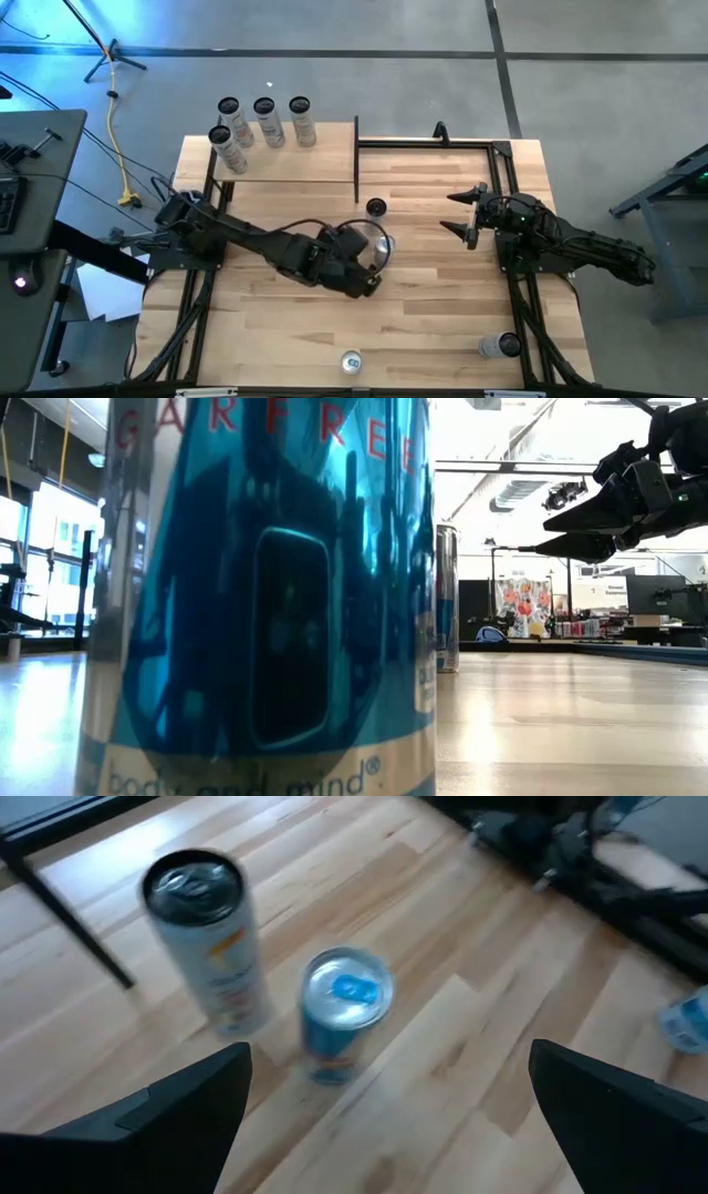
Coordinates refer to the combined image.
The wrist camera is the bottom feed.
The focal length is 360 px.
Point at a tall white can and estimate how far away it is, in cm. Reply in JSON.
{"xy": [204, 940], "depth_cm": 18.9}
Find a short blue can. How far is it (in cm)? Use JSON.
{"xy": [344, 1017], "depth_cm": 19.5}
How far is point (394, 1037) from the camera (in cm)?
33.7
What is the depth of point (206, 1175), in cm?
8.1
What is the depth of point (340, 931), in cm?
38.4
